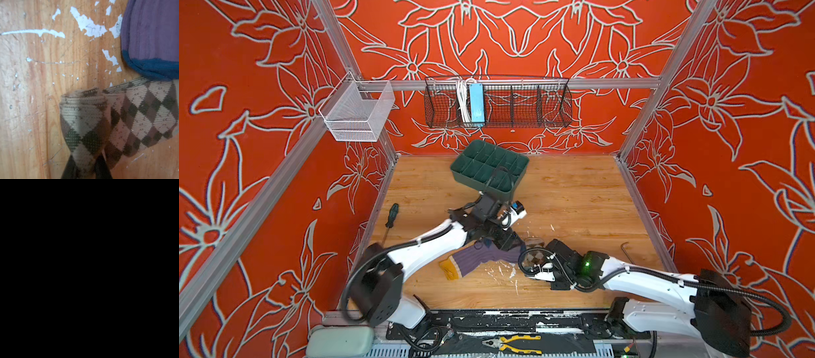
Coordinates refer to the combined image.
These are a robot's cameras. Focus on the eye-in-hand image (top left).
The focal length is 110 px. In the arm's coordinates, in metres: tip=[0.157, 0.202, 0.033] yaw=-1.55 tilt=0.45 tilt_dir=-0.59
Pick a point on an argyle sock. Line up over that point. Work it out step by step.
Argyle sock: pixel (134, 114)
Where the gripper would land: (79, 139)
Gap right in the image ≈ 0.061 m
Gap up in the image ≈ 0.024 m
Image right, in the arm's axes = (cos(yaw), sin(yaw)) = (cos(-1.55), sin(-1.55)) = (0.021, -1.000)
Image up, in the arm's axes = (-sin(yaw), cos(yaw)) = (1.000, 0.021)
Move = gap right × image right + gap up × image up = 0.061 × (0.021, -1.000) + 0.024 × (1.000, 0.021) = (0.025, -0.060) m
Target = tip + move = (0.157, 0.202) + (0.025, -0.060) = (0.182, 0.142) m
Length of the move = √(0.025² + (-0.060)²) = 0.065 m
Lined up before the move (within 0.02 m)? 0.065 ≥ 0.02, so no
